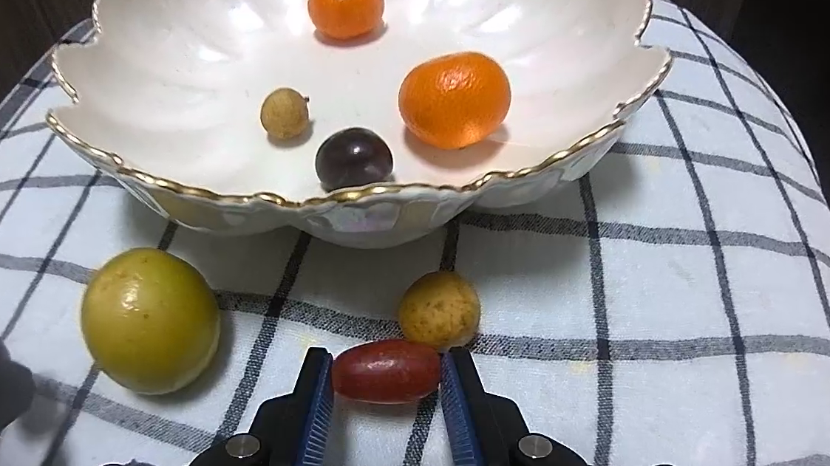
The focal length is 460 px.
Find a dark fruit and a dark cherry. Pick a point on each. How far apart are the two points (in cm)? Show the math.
Dark fruit: pixel (390, 370), depth ≈ 12.6 cm
Dark cherry: pixel (353, 157), depth ≈ 16.5 cm
Offset across the image ≈ 6.8 cm
Depth offset = 16.5 − 12.6 = 3.9 cm
Total distance = √(offset across the image² + depth offset²) = √(6.8² + 3.9²) = 7.8 cm
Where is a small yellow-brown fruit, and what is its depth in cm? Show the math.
Pixel: (440, 307)
Edges: (402, 297), (479, 320)
Apparent size = √((479 − 402)² + (320 − 297)²) = 80 px
Real size ≈ 2.5 cm
Distance = focal length × real size / apparent size = 460 × 2.5 / 80 = 14.4 cm
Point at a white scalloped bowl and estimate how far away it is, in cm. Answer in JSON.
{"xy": [181, 63], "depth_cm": 23.2}
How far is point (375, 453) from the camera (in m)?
0.129
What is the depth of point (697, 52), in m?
0.250
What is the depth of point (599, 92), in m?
0.168
